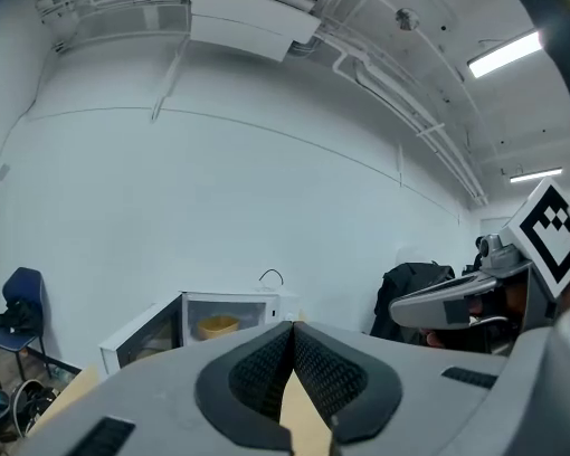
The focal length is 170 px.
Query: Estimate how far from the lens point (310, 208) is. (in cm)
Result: 130.8 cm
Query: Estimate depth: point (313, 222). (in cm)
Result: 130.7 cm
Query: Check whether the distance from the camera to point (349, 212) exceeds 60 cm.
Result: yes
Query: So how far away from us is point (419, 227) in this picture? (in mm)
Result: 1936 mm
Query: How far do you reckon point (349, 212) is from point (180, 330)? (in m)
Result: 1.447 m
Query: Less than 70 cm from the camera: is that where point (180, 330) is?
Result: yes
